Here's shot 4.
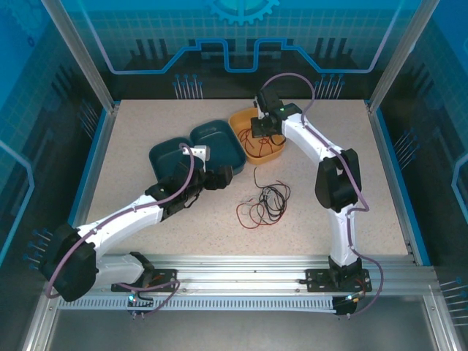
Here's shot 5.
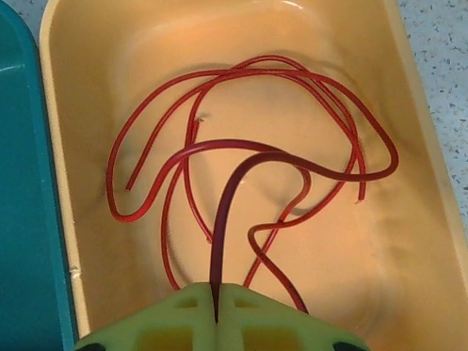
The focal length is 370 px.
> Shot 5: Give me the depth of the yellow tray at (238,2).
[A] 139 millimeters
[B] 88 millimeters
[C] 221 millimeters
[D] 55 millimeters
C
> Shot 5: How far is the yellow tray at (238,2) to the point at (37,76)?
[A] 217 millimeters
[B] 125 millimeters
B
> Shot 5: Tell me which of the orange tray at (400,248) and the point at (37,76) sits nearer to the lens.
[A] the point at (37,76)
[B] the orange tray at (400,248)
A
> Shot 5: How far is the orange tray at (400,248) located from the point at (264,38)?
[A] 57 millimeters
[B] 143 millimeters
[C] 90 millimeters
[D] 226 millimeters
B
